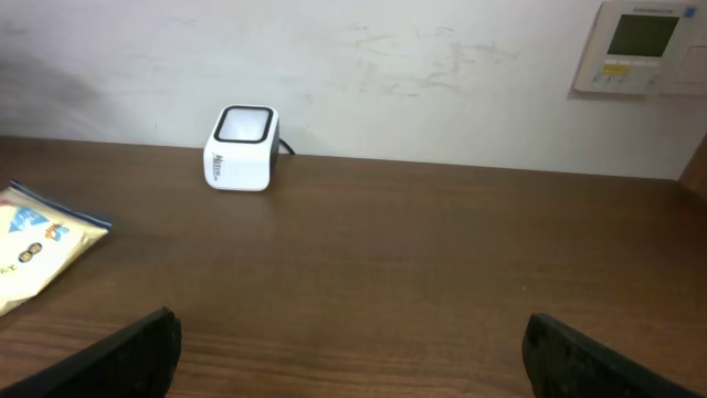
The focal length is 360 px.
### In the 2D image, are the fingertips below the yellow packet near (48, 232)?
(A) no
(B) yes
B

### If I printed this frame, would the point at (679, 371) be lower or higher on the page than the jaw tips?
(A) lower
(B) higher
A

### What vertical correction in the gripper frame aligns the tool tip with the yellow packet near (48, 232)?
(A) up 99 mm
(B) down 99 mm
B

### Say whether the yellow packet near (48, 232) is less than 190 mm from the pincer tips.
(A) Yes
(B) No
B

